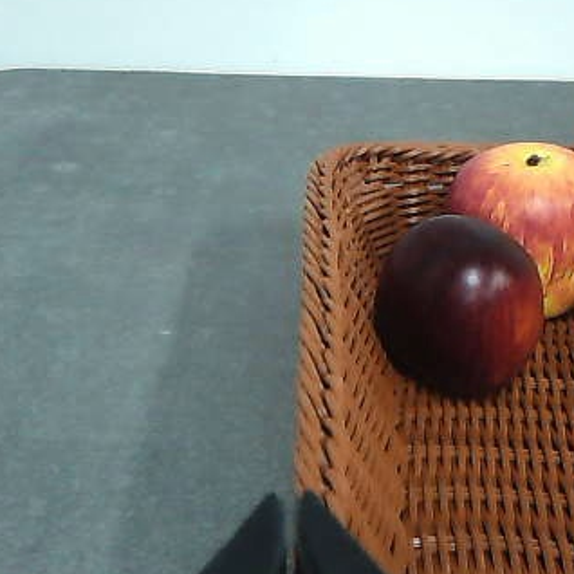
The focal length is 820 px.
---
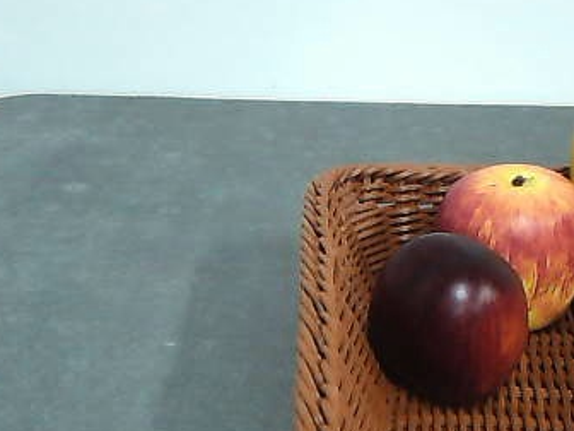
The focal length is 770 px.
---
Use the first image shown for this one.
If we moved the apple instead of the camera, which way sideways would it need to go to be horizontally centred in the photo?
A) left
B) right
A

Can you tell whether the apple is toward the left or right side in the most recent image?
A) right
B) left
A

